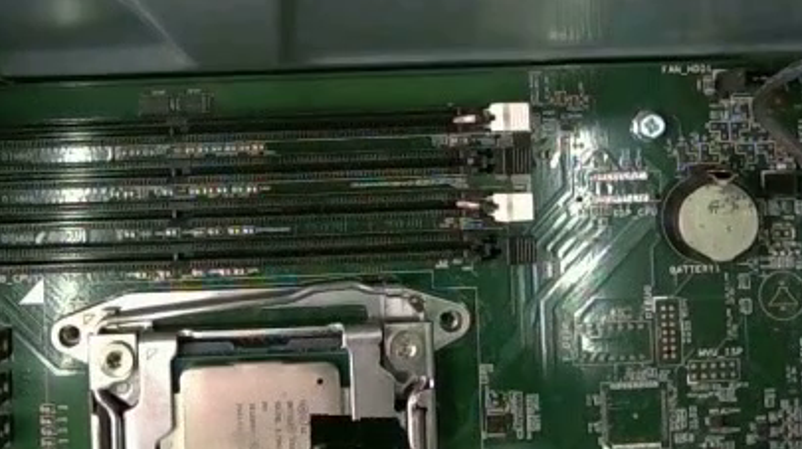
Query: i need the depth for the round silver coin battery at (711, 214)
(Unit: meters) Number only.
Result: 0.191
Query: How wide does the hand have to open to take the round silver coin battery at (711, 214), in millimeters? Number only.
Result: 23
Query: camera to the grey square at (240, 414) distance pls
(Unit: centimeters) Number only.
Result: 18.5
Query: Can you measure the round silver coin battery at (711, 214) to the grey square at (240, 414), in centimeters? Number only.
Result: 12.4
